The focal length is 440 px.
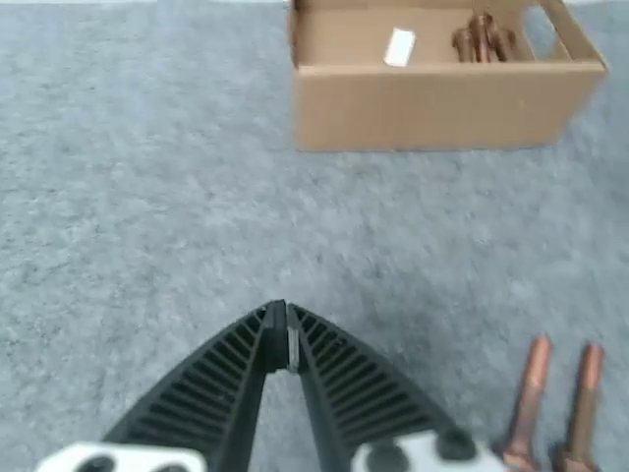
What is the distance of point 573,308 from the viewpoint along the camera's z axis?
10.03 inches

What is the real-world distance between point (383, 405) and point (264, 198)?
21.7 centimetres

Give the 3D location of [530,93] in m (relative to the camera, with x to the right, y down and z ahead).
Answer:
(0.135, -0.088, 0.277)

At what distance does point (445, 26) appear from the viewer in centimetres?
39.8

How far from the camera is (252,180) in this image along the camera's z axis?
0.30 meters

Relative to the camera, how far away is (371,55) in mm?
372

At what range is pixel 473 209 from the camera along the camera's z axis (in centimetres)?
29.0

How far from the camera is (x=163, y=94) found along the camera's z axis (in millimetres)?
342

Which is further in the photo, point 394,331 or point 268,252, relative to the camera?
point 268,252

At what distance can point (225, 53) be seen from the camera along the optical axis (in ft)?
1.22

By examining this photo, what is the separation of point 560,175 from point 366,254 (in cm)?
15.4

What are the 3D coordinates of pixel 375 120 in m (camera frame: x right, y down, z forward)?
(0.041, -0.076, 0.291)

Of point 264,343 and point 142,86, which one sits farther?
point 142,86

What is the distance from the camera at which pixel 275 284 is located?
0.26 metres

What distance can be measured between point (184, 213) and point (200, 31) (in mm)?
195

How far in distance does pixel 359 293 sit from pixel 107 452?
194mm

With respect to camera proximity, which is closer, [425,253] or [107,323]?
[107,323]

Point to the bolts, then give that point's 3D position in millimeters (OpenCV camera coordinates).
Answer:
(530, 398), at (106, 80, 218)
